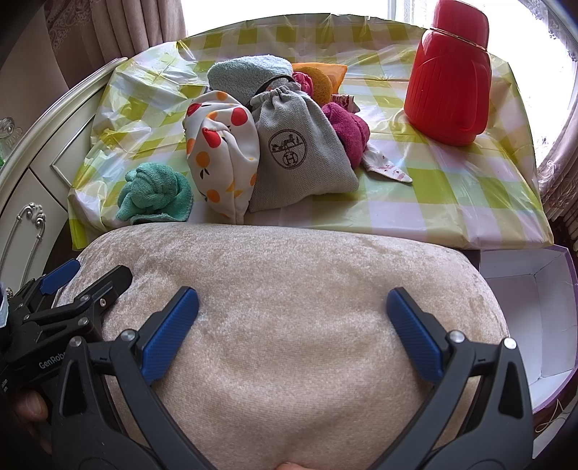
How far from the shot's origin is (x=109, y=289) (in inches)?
4.04

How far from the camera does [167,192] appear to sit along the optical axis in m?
0.215

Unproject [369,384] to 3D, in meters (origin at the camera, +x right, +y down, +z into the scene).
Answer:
(0.036, 0.074, 0.080)

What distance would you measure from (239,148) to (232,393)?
6.63 inches

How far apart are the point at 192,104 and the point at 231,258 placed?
0.551 feet

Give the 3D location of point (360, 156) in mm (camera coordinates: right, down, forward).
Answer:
(72, -74, 220)

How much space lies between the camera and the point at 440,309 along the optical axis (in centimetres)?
10.5

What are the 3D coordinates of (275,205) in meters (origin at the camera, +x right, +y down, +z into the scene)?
(-0.016, -0.020, 0.213)

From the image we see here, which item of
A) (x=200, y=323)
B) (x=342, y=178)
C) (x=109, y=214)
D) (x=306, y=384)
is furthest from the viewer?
(x=109, y=214)

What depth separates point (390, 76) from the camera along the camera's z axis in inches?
16.13

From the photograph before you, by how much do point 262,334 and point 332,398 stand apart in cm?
4.9

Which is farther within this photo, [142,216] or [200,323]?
[142,216]

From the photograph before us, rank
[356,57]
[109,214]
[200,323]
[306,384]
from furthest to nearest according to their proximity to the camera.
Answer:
[356,57] → [109,214] → [200,323] → [306,384]

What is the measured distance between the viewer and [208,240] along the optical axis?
15.2cm

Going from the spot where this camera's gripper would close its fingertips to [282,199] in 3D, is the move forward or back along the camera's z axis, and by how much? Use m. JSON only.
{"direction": "forward", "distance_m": 0.079}

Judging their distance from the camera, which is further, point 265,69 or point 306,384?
point 265,69

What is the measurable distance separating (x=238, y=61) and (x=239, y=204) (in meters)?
0.176

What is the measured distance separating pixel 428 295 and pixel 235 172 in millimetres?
160

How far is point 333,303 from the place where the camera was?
116 millimetres

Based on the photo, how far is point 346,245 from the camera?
14.4 centimetres

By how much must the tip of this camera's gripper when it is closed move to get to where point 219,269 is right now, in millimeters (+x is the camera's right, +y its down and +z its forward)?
(-46, -9, 3)

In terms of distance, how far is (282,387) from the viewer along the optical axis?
83 mm

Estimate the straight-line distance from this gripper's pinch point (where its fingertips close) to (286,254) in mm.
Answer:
21

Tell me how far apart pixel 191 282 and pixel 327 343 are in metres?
0.089

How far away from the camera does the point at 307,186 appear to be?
19.6cm

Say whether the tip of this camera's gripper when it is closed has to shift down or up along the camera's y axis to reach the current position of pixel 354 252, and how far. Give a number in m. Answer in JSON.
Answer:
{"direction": "up", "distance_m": 0.020}

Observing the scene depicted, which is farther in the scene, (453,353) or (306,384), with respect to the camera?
(306,384)
